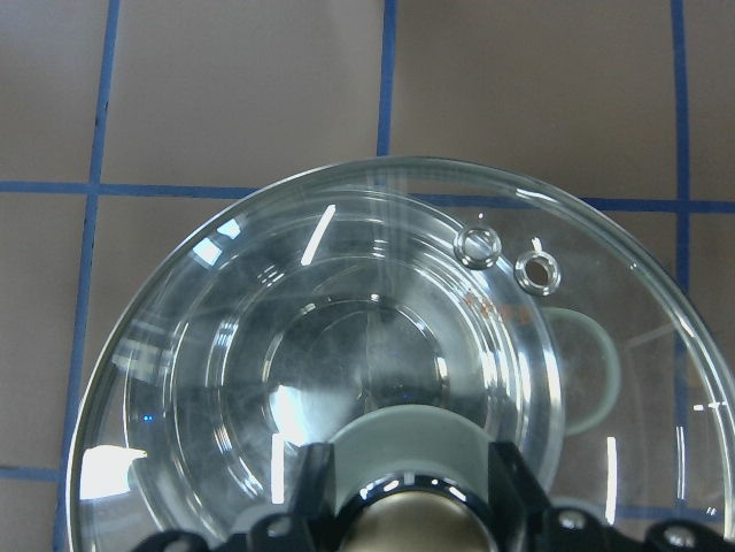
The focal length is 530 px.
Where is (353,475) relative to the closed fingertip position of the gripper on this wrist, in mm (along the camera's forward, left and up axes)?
(-11, 17, 3)

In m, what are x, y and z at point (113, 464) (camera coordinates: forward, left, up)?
(0.202, 0.100, -0.073)

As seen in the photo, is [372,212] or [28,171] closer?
[372,212]

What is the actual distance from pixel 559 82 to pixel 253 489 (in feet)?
1.216

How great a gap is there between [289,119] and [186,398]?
275mm

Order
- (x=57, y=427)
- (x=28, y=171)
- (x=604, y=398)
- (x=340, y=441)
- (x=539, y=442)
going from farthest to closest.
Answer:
(x=28, y=171) → (x=57, y=427) → (x=604, y=398) → (x=539, y=442) → (x=340, y=441)

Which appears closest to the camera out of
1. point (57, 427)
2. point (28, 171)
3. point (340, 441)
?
point (340, 441)

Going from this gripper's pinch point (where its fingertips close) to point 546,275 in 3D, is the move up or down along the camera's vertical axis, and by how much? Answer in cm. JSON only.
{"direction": "up", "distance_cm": 5.9}

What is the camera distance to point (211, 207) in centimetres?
42.7

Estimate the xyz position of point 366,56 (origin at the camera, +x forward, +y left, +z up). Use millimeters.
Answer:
(436, 6, 177)

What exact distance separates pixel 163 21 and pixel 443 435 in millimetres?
442

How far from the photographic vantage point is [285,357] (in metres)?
0.262

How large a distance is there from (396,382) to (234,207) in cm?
12.7

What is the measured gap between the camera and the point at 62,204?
436mm

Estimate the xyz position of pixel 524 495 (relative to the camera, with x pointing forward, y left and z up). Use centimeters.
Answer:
(12.5, -3.5, -5.2)

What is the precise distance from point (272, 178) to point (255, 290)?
21.4 centimetres

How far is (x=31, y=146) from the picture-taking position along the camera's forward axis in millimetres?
444

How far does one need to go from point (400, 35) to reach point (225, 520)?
0.377m

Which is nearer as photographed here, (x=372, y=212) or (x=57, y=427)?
(x=372, y=212)

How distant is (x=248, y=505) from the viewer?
0.232 metres

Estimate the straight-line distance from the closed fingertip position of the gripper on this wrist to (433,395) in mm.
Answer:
111

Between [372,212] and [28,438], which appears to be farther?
[28,438]

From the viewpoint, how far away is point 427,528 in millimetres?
130

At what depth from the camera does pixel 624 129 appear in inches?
16.38

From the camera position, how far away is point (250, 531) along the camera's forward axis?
0.109m

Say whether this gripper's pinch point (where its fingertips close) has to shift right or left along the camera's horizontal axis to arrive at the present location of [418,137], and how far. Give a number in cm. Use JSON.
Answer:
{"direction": "right", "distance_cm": 2.4}

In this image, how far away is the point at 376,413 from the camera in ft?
0.537
